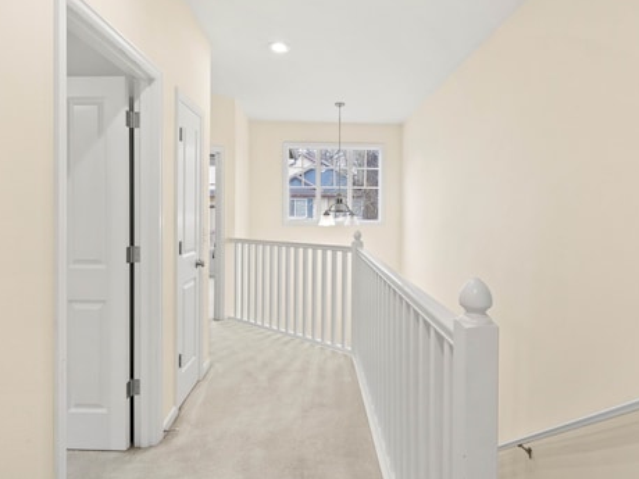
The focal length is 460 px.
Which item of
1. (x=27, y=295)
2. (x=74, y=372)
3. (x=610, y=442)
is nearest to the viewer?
(x=27, y=295)

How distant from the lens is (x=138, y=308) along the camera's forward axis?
8.05ft

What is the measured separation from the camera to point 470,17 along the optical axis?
319 centimetres

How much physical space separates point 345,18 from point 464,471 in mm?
3007

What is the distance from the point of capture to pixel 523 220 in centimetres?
301

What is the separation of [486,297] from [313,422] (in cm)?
204

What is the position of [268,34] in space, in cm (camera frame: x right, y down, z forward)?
(-38, -155, 351)

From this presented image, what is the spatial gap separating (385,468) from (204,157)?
244cm

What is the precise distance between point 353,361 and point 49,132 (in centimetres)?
300

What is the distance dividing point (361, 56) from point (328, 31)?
23.3 inches

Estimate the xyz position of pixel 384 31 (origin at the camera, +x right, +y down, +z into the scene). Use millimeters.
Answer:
(486, -1554, 3422)

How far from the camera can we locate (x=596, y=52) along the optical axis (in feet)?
7.31

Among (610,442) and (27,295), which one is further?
(610,442)

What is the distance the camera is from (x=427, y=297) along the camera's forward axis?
1.49 m

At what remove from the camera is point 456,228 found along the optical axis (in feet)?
14.3

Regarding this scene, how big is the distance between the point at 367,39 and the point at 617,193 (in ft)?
7.40

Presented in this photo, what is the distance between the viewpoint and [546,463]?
8.31 feet

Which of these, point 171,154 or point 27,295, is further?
point 171,154

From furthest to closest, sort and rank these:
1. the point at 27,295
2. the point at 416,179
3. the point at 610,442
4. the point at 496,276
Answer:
the point at 416,179, the point at 496,276, the point at 610,442, the point at 27,295

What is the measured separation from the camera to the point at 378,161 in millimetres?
6891

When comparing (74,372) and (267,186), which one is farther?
(267,186)

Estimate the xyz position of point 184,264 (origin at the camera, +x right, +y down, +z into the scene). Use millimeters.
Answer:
(-847, 156, 2980)

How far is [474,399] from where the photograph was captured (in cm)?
103
